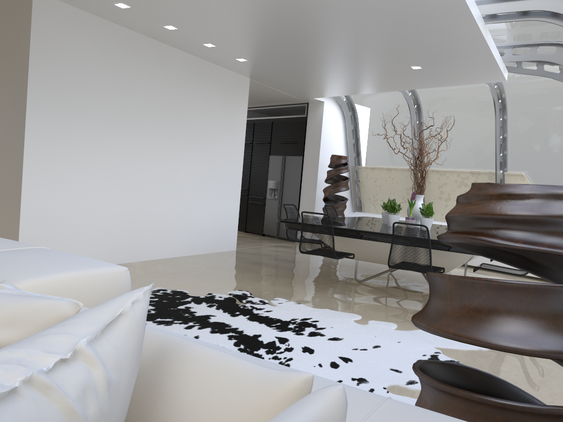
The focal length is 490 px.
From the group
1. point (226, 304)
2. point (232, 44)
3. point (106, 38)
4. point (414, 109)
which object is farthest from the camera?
point (414, 109)

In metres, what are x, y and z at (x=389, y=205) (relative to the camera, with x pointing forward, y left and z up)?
(6.25, -1.39, 0.07)

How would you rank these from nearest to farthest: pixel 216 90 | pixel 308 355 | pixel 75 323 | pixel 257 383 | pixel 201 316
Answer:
pixel 75 323 < pixel 257 383 < pixel 308 355 < pixel 201 316 < pixel 216 90

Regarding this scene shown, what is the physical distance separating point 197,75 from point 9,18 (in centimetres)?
254

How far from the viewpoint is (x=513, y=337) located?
1.34 m

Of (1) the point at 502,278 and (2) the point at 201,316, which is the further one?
(1) the point at 502,278

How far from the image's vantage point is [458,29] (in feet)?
16.3

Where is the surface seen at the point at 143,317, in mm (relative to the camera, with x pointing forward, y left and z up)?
(790, 223, -173)

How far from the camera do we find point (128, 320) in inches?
29.8

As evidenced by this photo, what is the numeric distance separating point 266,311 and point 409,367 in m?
1.51

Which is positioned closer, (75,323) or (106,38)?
(75,323)

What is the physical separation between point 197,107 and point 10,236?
3.14 m

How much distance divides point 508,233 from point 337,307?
3564 millimetres

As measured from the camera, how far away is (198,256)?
24.0ft

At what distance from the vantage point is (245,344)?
11.4 ft

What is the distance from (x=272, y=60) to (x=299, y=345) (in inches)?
178

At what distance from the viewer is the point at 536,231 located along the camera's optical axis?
1385mm

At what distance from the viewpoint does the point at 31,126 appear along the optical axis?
16.4ft

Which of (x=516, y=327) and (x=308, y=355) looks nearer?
(x=516, y=327)

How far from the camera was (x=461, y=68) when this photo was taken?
6447mm

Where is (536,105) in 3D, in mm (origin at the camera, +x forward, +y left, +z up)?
(7785, -4069, 1690)

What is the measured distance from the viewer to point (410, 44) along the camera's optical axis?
559 centimetres

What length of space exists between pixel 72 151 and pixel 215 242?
294cm
